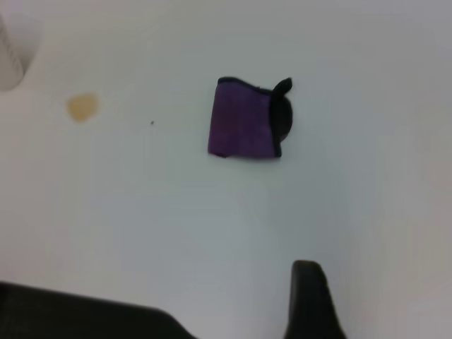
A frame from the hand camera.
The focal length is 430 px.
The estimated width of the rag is 11 cm.
